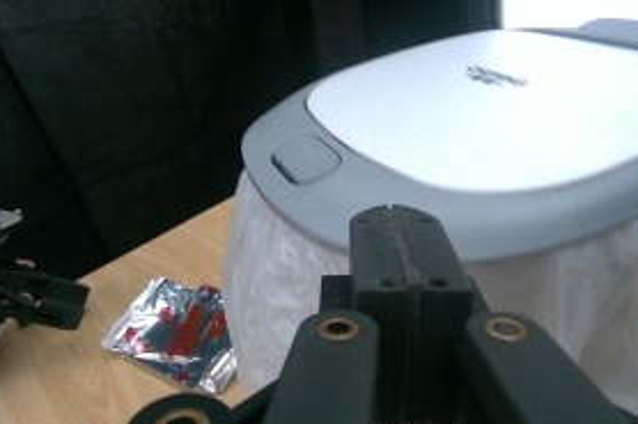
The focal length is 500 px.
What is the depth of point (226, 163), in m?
1.543
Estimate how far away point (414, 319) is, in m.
0.079
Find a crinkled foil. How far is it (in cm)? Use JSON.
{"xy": [168, 333], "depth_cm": 48.7}
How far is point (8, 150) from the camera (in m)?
1.143
